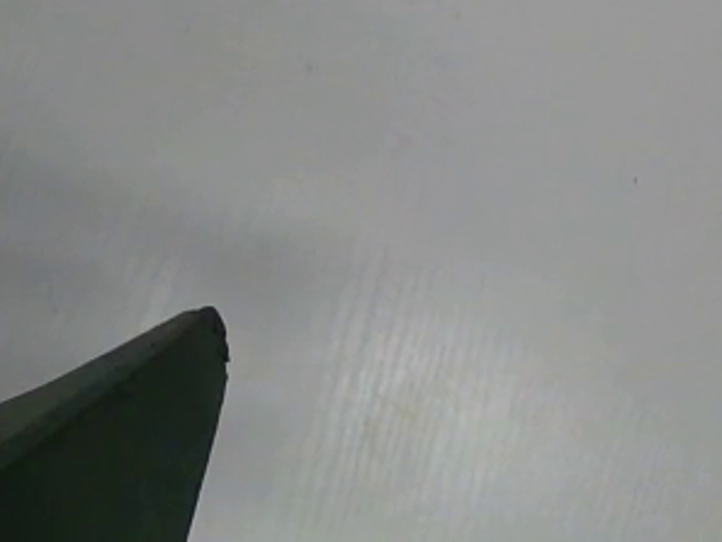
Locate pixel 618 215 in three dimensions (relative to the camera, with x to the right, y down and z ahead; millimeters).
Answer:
(82, -17, 304)

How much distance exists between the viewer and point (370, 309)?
27.9 centimetres

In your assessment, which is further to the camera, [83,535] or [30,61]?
[30,61]

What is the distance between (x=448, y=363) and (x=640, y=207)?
0.084 metres

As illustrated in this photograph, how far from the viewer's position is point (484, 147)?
29.0 centimetres

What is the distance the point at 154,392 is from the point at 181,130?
14.8cm

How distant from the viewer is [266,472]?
0.891ft

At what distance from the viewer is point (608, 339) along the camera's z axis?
0.303 meters

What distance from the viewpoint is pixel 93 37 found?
258 millimetres

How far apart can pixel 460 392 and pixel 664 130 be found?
0.366ft

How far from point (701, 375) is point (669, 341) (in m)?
0.017

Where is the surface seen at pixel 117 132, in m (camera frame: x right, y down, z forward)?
(-0.063, -0.036, 0.260)

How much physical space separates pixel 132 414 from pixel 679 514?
9.43 inches

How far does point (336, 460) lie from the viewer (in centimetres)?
27.7

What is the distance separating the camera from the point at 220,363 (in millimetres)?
156

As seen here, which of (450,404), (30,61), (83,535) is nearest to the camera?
(83,535)

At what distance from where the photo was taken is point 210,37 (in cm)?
26.6

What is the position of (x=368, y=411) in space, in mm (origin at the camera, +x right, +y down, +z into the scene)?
(2, 41, 279)

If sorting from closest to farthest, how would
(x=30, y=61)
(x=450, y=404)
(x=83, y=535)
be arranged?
(x=83, y=535) < (x=30, y=61) < (x=450, y=404)

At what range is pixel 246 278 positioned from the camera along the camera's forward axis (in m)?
0.269

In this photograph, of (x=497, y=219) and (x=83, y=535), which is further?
(x=497, y=219)

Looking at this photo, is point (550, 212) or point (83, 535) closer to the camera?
point (83, 535)

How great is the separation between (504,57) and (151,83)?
0.104 meters
